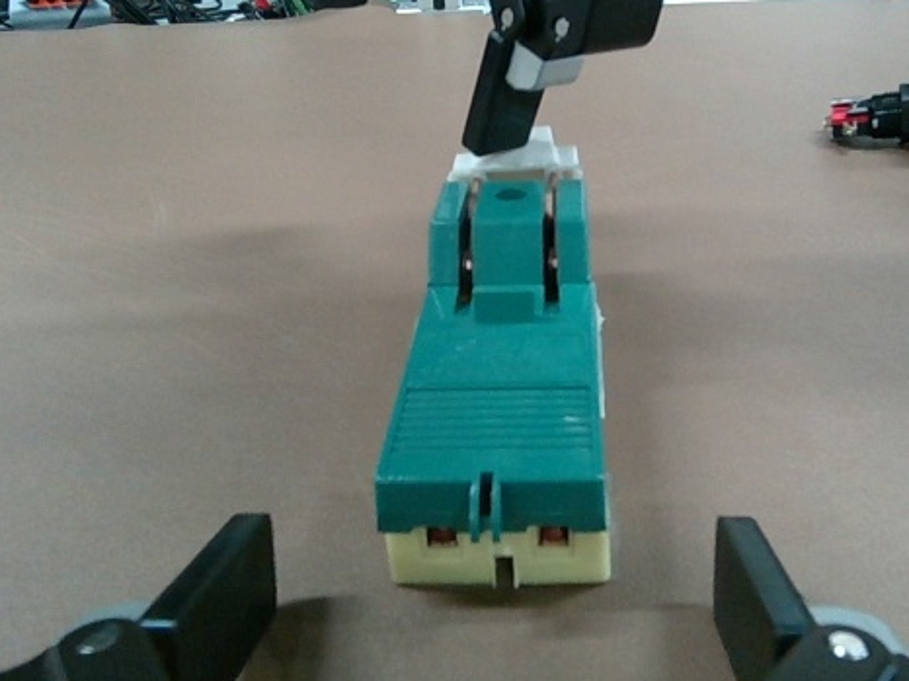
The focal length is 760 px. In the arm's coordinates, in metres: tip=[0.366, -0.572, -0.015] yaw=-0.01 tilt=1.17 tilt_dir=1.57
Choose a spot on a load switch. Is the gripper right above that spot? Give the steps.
Load switch: at (494, 402)
Spot straight below the gripper: (493, 559)
Gap right in the picture ~ 0.003 m
Gap up in the picture ~ 0.009 m
Picture right, in the arm's axes = (cos(yaw), sin(yaw)) = (cos(-0.01), sin(-0.01)) = (1.000, -0.010)
Picture up, in the arm's axes = (-sin(yaw), cos(yaw)) = (0.010, 1.000)
Move = gap right * picture right + gap up * picture up = 0.003 * (1.000, -0.010) + 0.009 * (0.010, 1.000) = (0.003, 0.009) m
New position = tip + move = (0.366, -0.572) + (0.003, 0.009) = (0.369, -0.563) m
Distance to move = sqrt(0.003**2 + 0.009**2) = 0.009 m
Lined up (within 0.02 m)? 0.009 < 0.02, so yes
